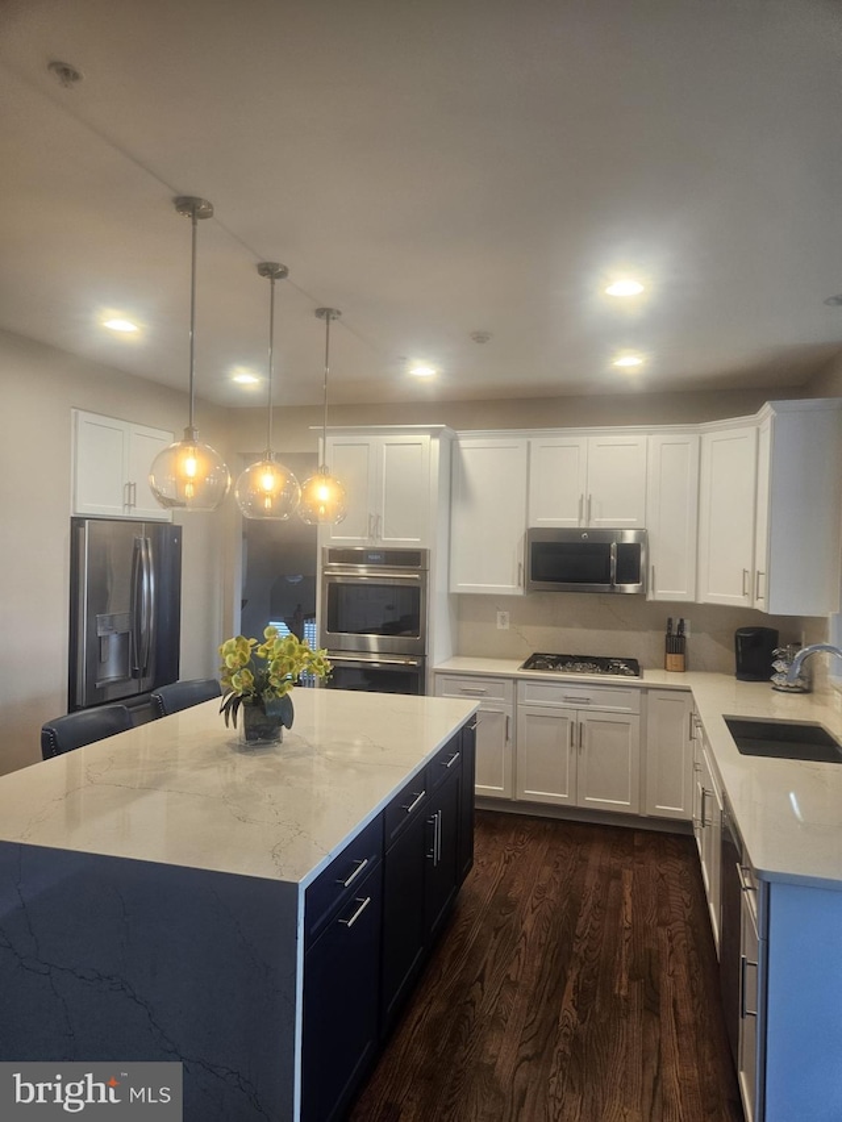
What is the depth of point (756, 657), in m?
4.086
